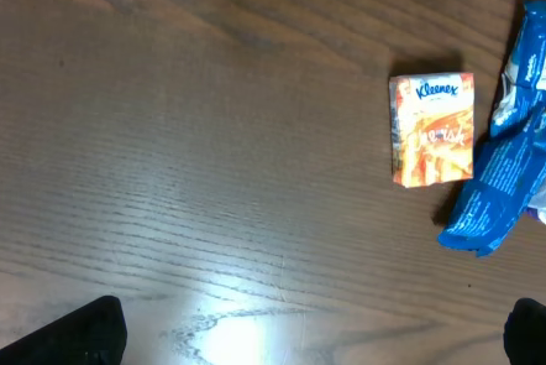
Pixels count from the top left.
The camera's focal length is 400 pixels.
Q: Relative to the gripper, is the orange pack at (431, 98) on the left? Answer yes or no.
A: No.
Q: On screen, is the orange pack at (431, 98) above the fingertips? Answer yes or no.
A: Yes.
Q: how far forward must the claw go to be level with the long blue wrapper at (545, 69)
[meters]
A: It's 0.203 m.
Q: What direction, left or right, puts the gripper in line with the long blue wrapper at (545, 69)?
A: Hmm, right.
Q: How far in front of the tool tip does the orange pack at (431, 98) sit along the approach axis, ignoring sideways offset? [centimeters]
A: About 18.5 cm along the axis.
